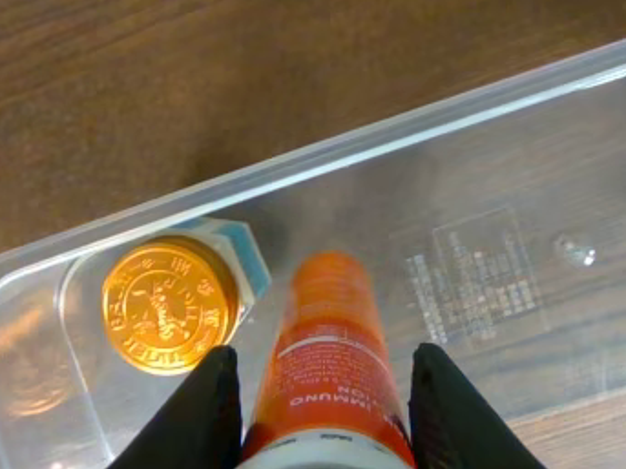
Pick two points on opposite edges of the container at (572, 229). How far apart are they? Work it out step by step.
True span ≈ 12.2 cm
Opposite edges: (412, 111), (514, 420)
Apparent span = sqrt((514 - 412)^2 + (420 - 111)^2) = 325 px
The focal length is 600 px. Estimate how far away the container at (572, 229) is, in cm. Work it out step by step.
Distance = focal length * true span / apparent span = 600 * 12.2 / 325 = 22.5 cm
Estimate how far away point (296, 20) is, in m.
0.218
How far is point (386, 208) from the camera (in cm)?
21.9
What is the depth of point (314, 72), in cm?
21.9
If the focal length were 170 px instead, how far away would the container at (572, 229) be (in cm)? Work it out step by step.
Distance = focal length * true span / apparent span = 170 * 12.2 / 325 = 6.4 cm
